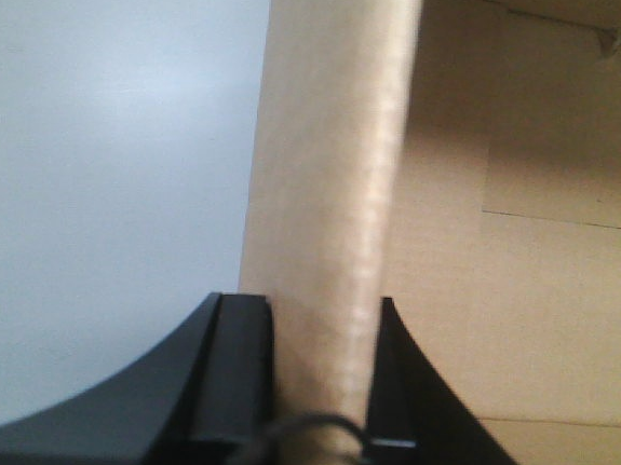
Q1. Out of point (556, 98) and the box at (334, 169), which one is the farther away?
A1. That's point (556, 98).

Q2. Between point (442, 327) and point (334, 142), which is at greater depth?
A2. My answer is point (442, 327).

Q3. how far away is point (406, 169) from the camera in this shot
Report lengths in cm.
A3. Estimated at 33.1 cm.

